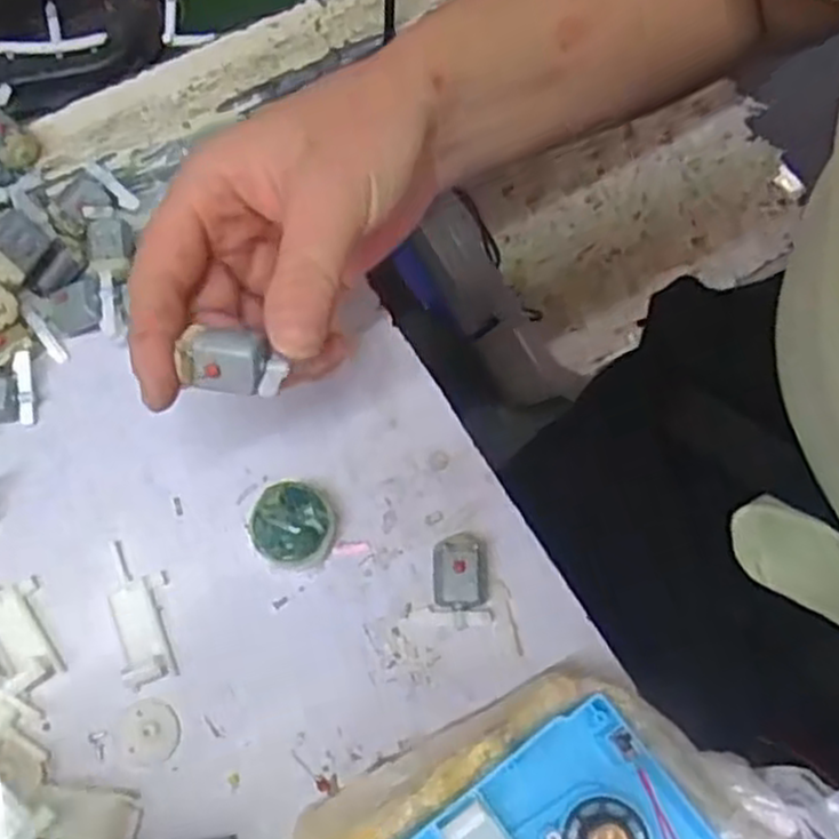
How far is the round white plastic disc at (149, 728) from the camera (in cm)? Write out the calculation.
Endpoints: (149, 697), (149, 767)
True size: about 2.6 cm
Apparent size = 767 - 697 = 70 px
Focal length: about 880 px
Depth = focal length * true size / apparent size = 880 * 2.6 / 70 = 32.7 cm
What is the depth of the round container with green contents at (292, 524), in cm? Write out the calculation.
Endpoints: (247, 526), (336, 526)
True size: about 3.6 cm
Apparent size = 336 - 247 = 89 px
Depth = focal length * true size / apparent size = 880 * 3.6 / 89 = 35.6 cm
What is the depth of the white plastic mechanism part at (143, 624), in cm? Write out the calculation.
Endpoints: (111, 541), (154, 681)
True size: about 5.8 cm
Apparent size = sqrt((154 - 111)^2 + (681 - 541)^2) = 146 px
Depth = focal length * true size / apparent size = 880 * 5.8 / 146 = 35.0 cm
